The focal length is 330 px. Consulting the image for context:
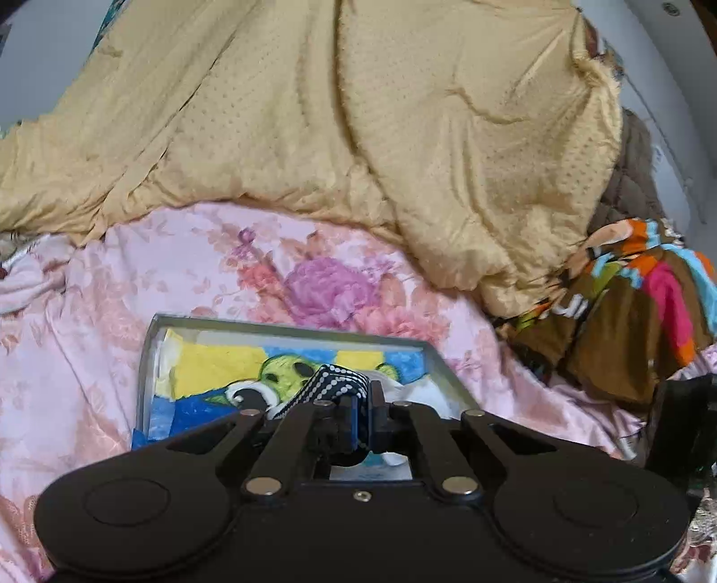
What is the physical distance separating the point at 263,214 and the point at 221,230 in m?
0.069

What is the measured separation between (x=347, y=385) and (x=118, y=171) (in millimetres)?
488

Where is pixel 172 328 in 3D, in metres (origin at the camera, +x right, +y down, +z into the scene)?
(-0.194, 0.020, 0.304)

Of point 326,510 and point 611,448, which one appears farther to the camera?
point 611,448

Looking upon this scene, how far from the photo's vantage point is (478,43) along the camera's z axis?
0.674m

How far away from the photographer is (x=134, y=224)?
365mm

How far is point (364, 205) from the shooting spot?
0.505 metres

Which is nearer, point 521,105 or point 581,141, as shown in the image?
point 581,141

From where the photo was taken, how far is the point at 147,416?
210 millimetres

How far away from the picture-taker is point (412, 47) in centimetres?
63.3

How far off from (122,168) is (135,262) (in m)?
0.187

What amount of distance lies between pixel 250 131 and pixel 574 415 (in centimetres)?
67.6

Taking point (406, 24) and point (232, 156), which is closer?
point (232, 156)

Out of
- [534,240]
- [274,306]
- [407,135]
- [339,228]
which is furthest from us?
[407,135]

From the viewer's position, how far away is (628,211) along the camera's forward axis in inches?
21.56

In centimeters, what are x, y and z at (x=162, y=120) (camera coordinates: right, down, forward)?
(-33.8, -31.9, 42.7)

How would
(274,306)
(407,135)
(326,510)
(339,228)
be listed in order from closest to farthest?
(326,510) < (274,306) < (339,228) < (407,135)

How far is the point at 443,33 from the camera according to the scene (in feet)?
2.132

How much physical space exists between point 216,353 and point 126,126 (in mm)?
466

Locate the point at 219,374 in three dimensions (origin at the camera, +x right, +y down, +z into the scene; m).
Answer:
(-0.144, 0.065, 0.311)

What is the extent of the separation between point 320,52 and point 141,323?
2.031ft

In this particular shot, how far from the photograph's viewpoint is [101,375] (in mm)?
221

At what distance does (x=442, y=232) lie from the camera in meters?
0.507
